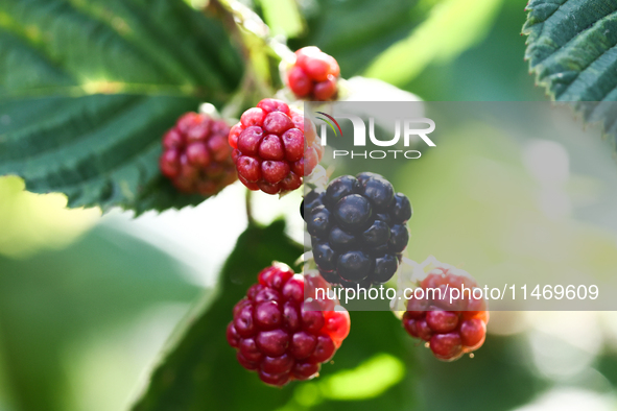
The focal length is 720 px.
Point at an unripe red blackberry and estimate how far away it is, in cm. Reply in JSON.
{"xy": [285, 327], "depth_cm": 12.9}
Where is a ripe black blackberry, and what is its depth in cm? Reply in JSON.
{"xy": [357, 230], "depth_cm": 11.7}
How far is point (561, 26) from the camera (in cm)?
11.7
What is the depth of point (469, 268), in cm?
12.4
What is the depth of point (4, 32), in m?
0.171
